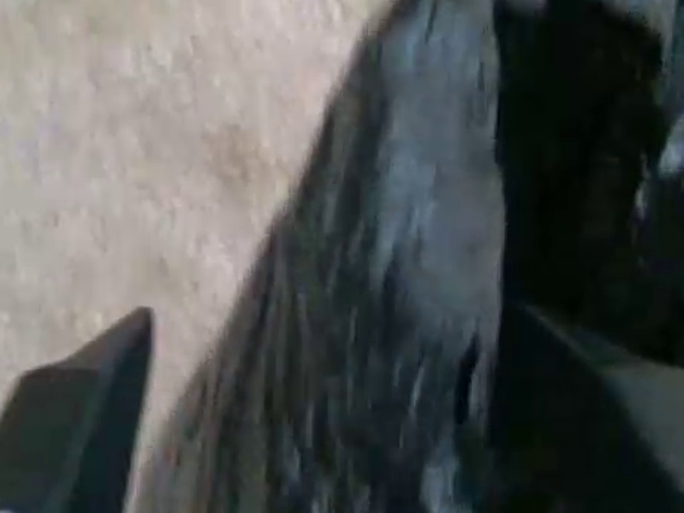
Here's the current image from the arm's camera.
- the depth at the point at 17,273, in cm? Round it.
- Around 35 cm.
- Report the depth value at the point at 248,137. In cm, please. Round it.
- Depth: 46 cm.
- which of the point at 162,264 and the point at 175,14 does the camera see from farther away
- The point at 175,14 lies farther out.
- What distance is there between the point at 180,40 and the point at 248,137, in cm? Round it.
- The distance is about 6 cm.
